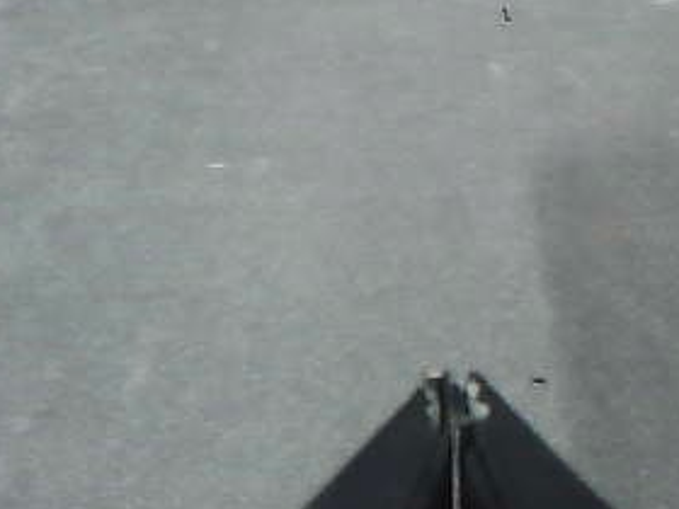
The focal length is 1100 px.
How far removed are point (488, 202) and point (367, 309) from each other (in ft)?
0.223

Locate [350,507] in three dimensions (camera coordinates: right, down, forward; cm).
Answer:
(0.1, 2.2, 9.8)

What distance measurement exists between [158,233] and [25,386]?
3.01 inches

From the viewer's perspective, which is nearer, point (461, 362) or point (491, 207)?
point (461, 362)

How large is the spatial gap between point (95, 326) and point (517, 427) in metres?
0.255

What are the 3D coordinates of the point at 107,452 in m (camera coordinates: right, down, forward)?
(-0.061, 0.052, 0.306)

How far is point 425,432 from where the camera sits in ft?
0.372

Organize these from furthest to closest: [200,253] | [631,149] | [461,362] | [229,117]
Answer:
1. [229,117]
2. [631,149]
3. [200,253]
4. [461,362]

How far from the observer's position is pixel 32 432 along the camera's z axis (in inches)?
12.42

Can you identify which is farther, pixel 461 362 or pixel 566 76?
pixel 566 76

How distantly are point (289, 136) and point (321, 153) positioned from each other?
1.9cm

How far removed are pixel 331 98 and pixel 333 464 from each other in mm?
201

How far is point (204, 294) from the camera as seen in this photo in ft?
1.172

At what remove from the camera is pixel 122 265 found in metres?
0.374

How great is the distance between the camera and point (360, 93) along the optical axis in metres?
0.455

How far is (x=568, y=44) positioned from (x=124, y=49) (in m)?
0.201

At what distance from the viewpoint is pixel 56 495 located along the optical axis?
29.6 centimetres

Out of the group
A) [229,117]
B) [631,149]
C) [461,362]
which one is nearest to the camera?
[461,362]

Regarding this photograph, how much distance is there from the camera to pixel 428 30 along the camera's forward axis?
0.500 metres

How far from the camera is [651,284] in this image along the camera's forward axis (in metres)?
0.337

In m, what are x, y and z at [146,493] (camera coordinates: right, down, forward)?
(-0.049, 0.061, 0.293)

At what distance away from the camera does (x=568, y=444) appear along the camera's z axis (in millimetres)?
288

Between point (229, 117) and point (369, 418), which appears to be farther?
point (229, 117)
